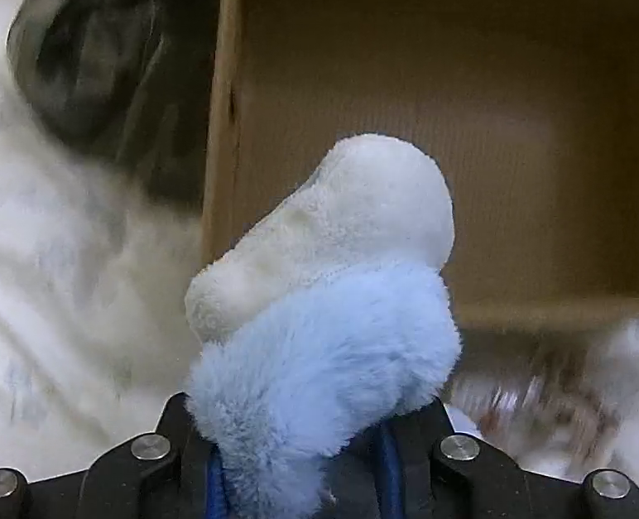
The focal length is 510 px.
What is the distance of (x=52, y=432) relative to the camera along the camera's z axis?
0.222 m

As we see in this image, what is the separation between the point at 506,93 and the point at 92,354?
29.0 cm

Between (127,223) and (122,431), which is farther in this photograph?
(127,223)

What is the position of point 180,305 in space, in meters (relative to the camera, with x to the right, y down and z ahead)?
(-0.072, 0.024, 0.260)

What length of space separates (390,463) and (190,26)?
0.274 meters

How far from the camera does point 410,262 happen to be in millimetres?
98

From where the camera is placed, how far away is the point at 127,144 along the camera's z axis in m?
0.269

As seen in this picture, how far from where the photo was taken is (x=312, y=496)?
81 mm

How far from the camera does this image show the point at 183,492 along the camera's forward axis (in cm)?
7.3

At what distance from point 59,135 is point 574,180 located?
12.91 inches

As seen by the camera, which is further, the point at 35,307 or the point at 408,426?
the point at 35,307

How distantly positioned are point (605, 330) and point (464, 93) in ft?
0.596

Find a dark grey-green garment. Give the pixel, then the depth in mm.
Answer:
(110, 43), 258 mm

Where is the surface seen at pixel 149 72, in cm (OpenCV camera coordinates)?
(-9.4, -10.3, 25.8)

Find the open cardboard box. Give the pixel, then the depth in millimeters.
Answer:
[474,101], 299 millimeters

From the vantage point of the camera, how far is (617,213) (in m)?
0.311

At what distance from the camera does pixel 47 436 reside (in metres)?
0.221

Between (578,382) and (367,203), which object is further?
(578,382)

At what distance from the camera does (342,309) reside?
83mm
